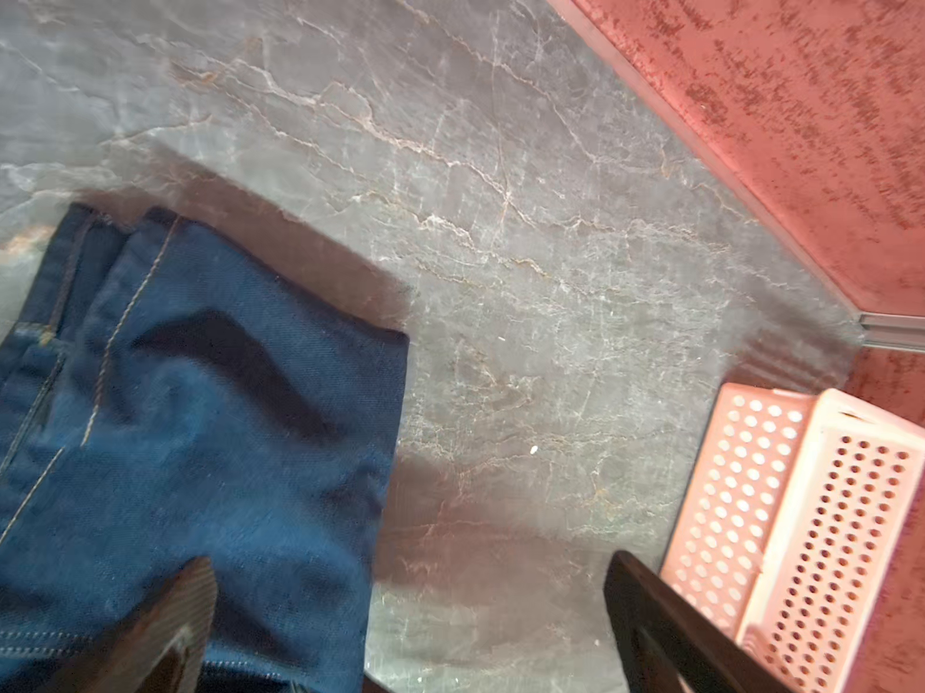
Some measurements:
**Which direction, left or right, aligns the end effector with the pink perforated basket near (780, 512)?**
right

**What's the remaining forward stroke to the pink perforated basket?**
about 184 mm

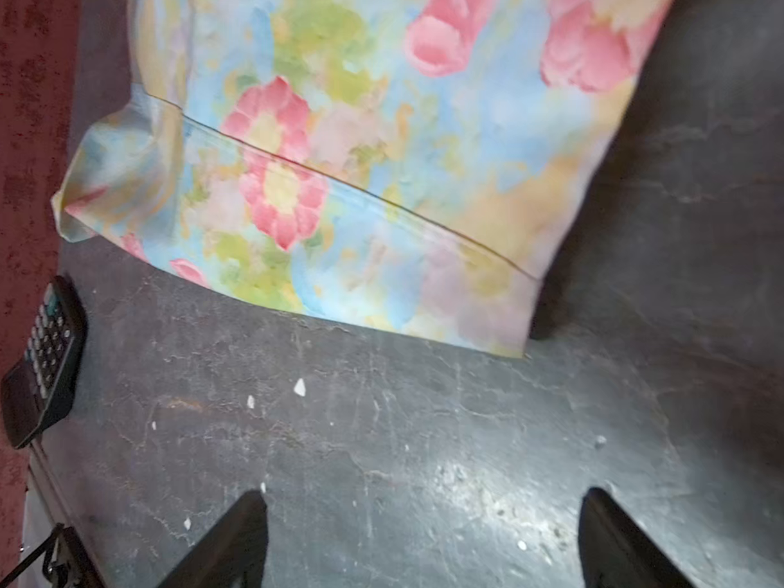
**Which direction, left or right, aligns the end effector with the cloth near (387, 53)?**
left

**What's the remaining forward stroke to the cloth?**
about 111 mm

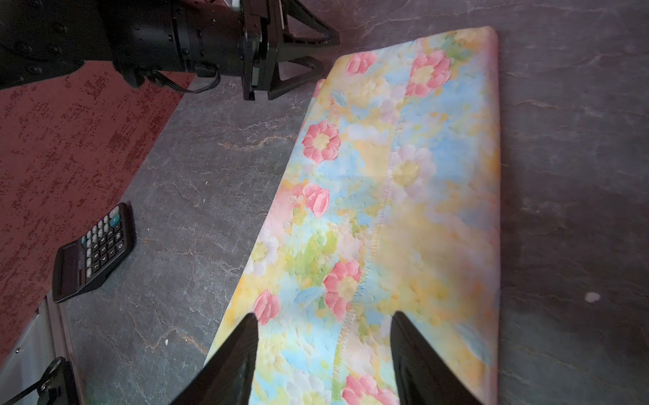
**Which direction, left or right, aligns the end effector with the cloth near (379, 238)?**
right

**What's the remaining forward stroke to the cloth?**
about 89 mm

